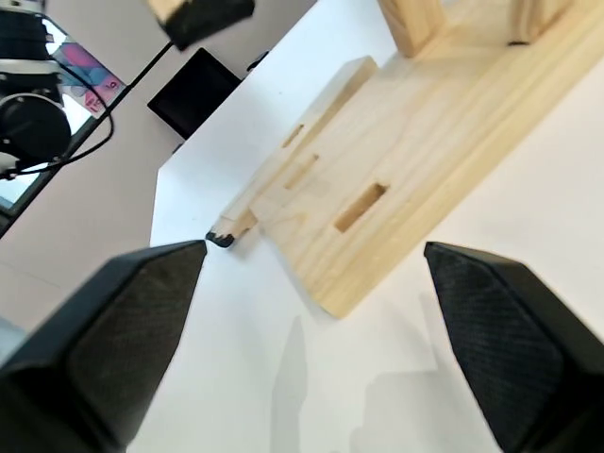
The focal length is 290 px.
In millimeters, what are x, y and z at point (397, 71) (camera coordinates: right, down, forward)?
(68, -126, 216)

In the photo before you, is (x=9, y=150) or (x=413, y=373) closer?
(x=413, y=373)

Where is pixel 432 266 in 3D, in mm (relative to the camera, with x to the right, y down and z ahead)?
(41, 9, 95)

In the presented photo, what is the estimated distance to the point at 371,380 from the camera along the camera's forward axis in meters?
0.125

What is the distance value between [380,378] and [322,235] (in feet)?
0.270

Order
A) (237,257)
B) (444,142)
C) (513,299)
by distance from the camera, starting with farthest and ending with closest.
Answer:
(237,257), (444,142), (513,299)

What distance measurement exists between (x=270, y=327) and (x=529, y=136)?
179 mm

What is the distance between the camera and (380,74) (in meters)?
0.229

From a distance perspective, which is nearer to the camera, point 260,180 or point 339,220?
point 339,220

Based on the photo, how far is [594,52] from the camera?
0.456ft

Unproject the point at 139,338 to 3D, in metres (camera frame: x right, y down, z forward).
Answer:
(-0.037, 0.022, 0.064)

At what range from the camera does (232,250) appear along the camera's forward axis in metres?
0.268

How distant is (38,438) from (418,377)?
4.53 inches

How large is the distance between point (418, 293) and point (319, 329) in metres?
0.056

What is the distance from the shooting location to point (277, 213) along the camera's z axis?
222 mm

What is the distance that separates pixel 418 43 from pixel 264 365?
23.9 cm

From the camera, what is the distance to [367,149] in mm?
188

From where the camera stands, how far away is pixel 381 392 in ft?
0.392

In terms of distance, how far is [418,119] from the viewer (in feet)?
0.559

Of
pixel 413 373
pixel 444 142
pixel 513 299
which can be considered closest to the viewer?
pixel 513 299

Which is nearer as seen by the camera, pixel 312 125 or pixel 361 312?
pixel 361 312

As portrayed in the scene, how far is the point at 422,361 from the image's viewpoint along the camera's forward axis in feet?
0.387
